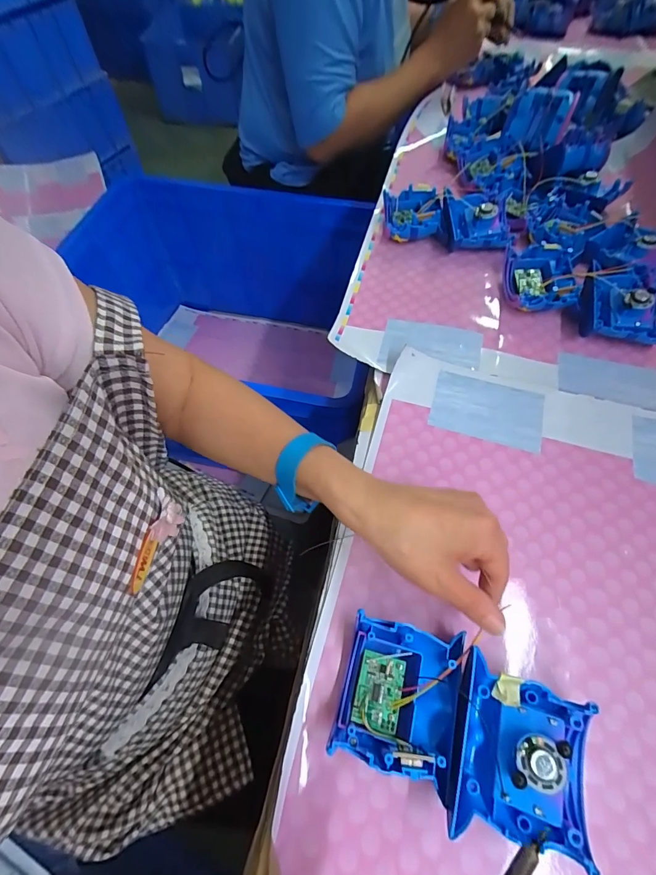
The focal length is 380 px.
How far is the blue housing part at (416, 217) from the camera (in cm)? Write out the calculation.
Endpoints: (384, 215), (442, 215)
True size: about 7.8 cm
Apparent size = 442 - 384 = 58 px
Depth = focal length * true size / apparent size = 380 * 7.8 / 58 = 51.1 cm
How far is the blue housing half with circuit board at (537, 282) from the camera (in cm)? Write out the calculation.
Endpoints: (503, 285), (580, 285)
True size: about 9.0 cm
Apparent size = 580 - 503 = 77 px
Depth = focal length * true size / apparent size = 380 * 9.0 / 77 = 44.4 cm
